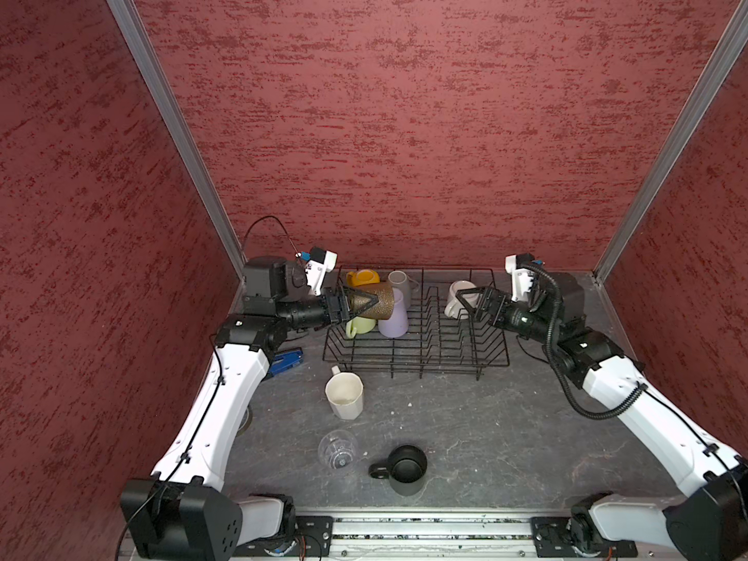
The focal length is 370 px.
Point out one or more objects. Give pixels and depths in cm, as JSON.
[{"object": "clear glass cup", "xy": [338, 449], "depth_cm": 86.2}, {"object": "black mug", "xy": [405, 468], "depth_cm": 83.4}, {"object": "cream white mug", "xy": [344, 390], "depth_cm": 90.2}]
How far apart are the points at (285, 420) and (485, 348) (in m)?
0.55
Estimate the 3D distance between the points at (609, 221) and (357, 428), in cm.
94.5
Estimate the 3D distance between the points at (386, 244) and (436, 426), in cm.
58.2
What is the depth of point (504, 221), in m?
1.12
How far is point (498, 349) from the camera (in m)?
0.95
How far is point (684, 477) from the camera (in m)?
0.45
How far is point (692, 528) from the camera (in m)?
0.44
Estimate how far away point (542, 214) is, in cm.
110.5
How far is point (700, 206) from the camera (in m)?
0.87
